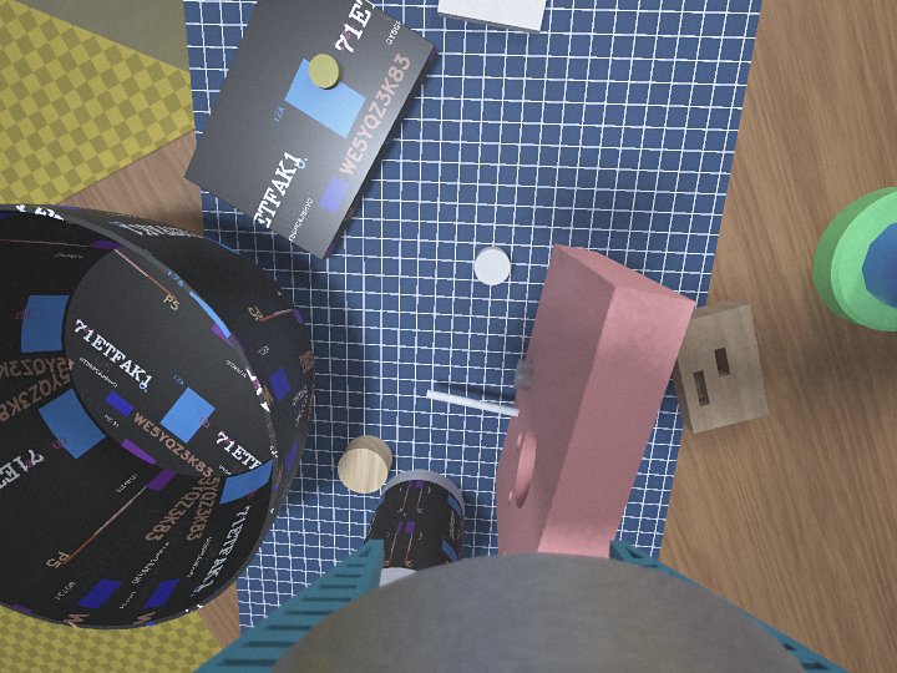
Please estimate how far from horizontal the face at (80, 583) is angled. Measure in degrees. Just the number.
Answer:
85
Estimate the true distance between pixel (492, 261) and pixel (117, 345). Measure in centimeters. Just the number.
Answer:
28.5
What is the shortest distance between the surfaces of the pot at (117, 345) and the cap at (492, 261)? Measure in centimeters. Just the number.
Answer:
12.1
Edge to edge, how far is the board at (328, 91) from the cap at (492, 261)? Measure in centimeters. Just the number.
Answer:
8.7
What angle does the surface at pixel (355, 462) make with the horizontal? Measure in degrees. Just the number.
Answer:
0
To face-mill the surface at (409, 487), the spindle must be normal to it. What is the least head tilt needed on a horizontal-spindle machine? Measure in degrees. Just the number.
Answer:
0
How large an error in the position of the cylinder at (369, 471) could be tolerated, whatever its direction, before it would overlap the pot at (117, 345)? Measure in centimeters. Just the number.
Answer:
3.1
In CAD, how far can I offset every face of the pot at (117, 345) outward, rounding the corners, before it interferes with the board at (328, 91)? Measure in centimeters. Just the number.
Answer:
2.5
